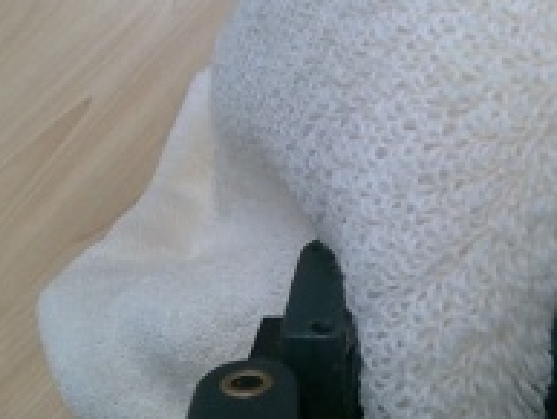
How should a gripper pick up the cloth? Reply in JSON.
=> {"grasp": "pinch a raised fold", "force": "gentle but firm", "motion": "lift slowly so the loops don't snag"}
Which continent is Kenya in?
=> Kenya is in Africa.
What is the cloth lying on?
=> A light wood-grain surface
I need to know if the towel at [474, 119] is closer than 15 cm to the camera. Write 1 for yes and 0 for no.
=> 1
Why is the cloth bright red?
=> The cloth isn't red; it is white or off-white.
